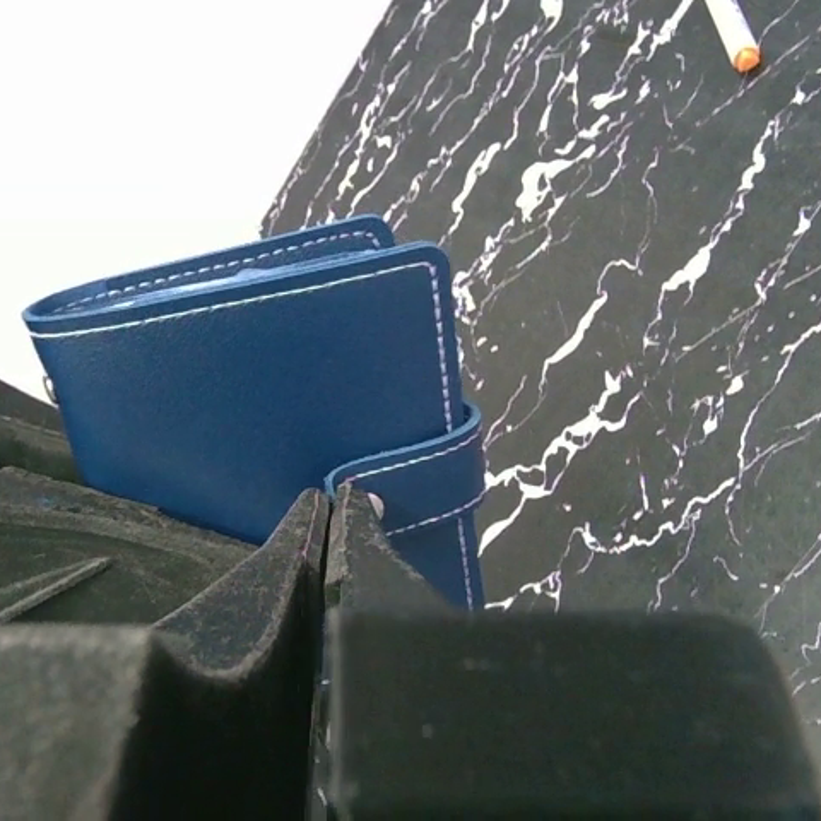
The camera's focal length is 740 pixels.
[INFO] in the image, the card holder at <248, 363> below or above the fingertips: above
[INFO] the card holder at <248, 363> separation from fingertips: 0.03 metres
